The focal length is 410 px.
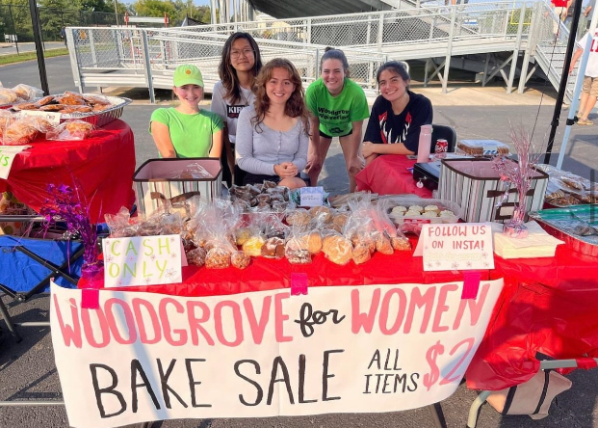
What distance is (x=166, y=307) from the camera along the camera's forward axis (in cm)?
155

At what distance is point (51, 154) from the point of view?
217 centimetres

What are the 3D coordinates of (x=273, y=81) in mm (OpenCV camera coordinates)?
(-170, -865, 2652)

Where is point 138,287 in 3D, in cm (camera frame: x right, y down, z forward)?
(-61, 28, 153)

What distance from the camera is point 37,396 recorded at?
2.26m

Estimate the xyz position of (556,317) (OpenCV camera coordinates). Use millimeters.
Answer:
(1115, 449, 1761)

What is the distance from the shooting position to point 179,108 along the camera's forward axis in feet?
9.78

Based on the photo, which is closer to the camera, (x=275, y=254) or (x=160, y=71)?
(x=275, y=254)

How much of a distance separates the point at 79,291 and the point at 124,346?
0.29 meters

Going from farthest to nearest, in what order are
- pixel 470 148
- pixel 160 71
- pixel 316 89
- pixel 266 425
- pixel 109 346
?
pixel 160 71 → pixel 316 89 → pixel 470 148 → pixel 266 425 → pixel 109 346

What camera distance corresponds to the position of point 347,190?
5355 mm

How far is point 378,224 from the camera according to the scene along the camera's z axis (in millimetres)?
1779

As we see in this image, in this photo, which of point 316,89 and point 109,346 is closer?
point 109,346

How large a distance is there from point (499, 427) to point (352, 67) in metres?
10.2

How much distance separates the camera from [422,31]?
12484mm

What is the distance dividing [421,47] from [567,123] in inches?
360

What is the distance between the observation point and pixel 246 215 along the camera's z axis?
6.26ft

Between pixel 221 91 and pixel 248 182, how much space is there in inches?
37.2

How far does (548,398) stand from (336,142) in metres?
6.14

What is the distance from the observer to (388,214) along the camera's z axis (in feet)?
6.26

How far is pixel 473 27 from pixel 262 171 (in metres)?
12.7

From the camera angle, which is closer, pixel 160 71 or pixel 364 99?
pixel 364 99

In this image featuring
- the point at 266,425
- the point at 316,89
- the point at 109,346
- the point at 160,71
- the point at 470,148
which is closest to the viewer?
the point at 109,346
